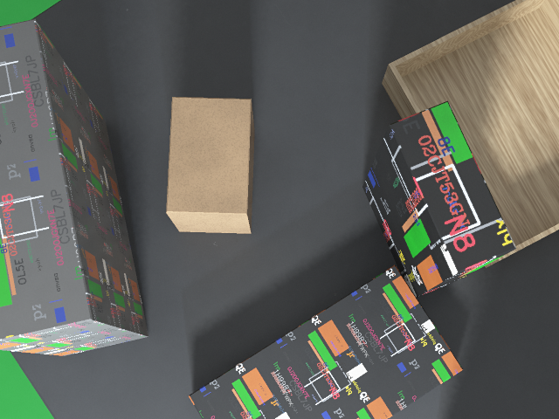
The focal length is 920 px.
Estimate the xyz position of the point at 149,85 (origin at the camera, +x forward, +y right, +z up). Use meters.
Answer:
(0.734, -0.104, 0.099)

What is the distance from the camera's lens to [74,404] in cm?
68.9

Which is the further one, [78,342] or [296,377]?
[296,377]

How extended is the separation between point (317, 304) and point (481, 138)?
0.603 feet

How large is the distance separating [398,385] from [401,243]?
0.10 m

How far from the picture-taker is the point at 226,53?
2.423 feet

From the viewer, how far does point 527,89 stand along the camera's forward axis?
73.0cm

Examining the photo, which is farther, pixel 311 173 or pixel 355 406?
pixel 311 173

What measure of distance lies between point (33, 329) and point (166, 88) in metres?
0.30

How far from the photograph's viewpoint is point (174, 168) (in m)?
0.63

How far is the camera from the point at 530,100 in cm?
72.8

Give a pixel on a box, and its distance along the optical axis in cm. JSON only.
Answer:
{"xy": [340, 362], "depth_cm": 66.0}

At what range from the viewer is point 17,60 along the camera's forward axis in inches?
20.27

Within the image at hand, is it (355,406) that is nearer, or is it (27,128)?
(27,128)

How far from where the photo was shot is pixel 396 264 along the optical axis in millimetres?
706

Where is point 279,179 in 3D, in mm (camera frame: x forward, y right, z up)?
(720, 0, 24)

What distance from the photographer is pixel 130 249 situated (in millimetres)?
706

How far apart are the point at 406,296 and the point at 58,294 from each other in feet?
0.91
